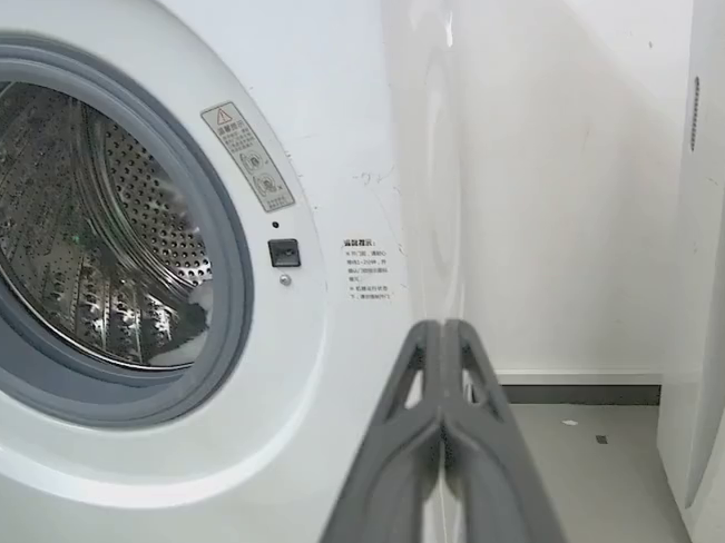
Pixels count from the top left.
The camera sees point column 625, row 201 at a depth of 31.9 inches.
The image puts point column 287, row 7 at a depth of 13.8 inches.
Between point column 667, row 66 and point column 716, row 454, the object deeper in the scene is point column 667, row 66.
Point column 59, row 30 and point column 323, row 410 are 13.2 inches apart.
Of point column 323, row 410 and point column 194, row 40, the more distant from the viewpoint is point column 323, row 410.
Seen from the camera, point column 59, row 30 lies at a depth of 16.3 inches.
